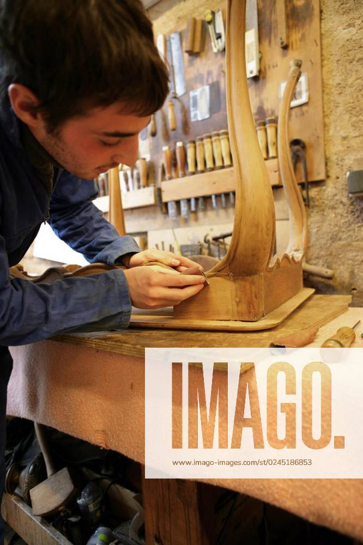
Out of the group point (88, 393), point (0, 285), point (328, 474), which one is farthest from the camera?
point (88, 393)

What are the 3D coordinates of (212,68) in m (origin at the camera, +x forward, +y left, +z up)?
(1.85, -0.16, 1.04)

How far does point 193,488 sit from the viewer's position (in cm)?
75

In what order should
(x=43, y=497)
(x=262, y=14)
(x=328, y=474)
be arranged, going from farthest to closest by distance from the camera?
1. (x=262, y=14)
2. (x=43, y=497)
3. (x=328, y=474)

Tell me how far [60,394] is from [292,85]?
1.32 metres

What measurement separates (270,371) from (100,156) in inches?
17.6

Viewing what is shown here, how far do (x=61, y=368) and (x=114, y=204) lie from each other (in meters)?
0.99

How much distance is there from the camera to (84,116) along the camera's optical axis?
0.54m

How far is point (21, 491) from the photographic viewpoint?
50.3 inches

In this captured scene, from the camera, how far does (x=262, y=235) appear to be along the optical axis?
0.78m

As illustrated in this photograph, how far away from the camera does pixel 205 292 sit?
819 millimetres

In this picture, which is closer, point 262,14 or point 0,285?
point 0,285

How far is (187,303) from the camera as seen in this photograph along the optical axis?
0.83 m

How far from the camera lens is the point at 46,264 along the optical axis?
8.75ft

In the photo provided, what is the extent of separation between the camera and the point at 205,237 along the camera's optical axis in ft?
5.90

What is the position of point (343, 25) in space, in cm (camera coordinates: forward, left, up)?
(143, -64, 97)

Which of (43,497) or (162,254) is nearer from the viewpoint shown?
(162,254)

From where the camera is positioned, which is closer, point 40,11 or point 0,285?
point 40,11

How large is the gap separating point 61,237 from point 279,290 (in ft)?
2.06

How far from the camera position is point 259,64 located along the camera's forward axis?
64.7 inches

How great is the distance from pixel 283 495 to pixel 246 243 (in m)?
0.47

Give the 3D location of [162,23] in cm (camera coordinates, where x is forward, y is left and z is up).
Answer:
(207, 11, 142)

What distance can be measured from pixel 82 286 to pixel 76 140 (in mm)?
251
